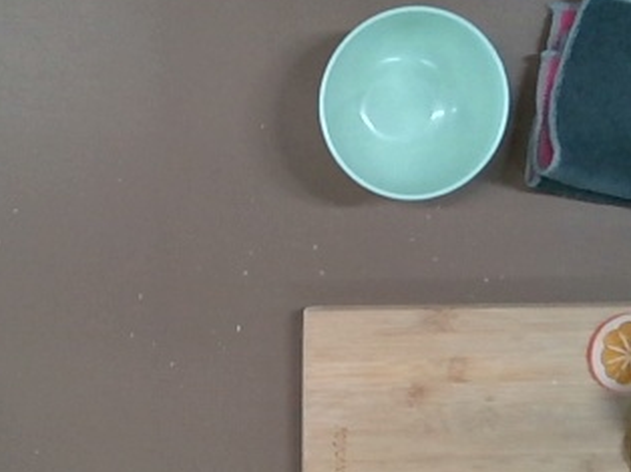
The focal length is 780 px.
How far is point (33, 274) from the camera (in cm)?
56.0
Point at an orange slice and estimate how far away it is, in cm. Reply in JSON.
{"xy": [629, 350], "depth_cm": 55.4}
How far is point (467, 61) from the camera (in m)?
0.499
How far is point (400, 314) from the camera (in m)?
0.553
